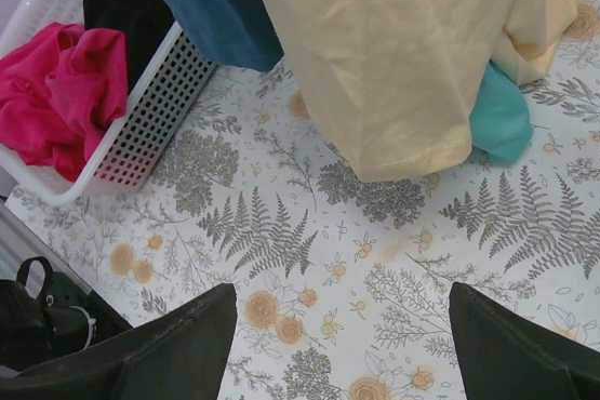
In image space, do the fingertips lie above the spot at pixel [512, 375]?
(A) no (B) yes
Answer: B
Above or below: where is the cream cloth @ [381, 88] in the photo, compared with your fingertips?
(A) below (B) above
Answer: B
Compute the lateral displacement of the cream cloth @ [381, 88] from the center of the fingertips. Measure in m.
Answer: 0.018 m right
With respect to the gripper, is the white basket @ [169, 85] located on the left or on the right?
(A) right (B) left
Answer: B
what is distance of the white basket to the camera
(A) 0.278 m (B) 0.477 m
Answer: B
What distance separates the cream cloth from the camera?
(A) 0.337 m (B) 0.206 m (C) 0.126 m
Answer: B
